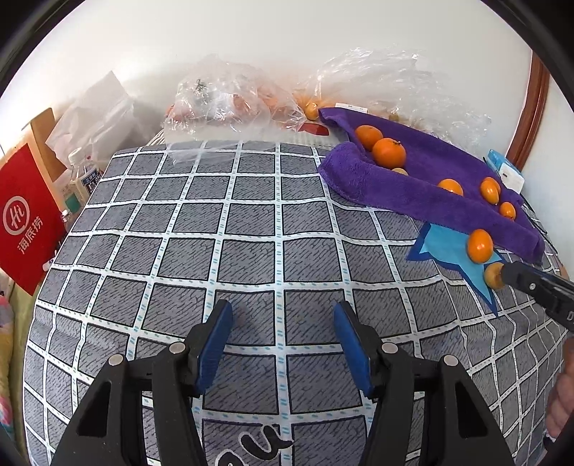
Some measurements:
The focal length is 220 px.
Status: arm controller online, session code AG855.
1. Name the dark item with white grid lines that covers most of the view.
A checked tablecloth
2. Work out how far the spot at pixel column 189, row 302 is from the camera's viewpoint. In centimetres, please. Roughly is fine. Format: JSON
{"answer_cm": 12}
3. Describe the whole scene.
A table is covered with a dark cloth patterned with white grid lines, and two black gripper fingers reach in from the bottom edge. At the upper right, a purple tray-like object holds several orange fruits, with more fruit near a blue pointed shape and another dark gripper at the right edge. Clear plastic bags sit along the back, and a red item stands on the left.
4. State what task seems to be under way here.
Picking up and moving small oranges
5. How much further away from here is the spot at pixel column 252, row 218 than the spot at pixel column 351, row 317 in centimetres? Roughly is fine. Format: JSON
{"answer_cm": 7}
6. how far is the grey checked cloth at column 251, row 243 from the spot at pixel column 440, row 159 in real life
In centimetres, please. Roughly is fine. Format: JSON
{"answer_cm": 36}
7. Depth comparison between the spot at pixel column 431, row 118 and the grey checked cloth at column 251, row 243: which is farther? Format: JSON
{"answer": "spot at pixel column 431, row 118"}
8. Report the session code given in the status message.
The session code is AG855.
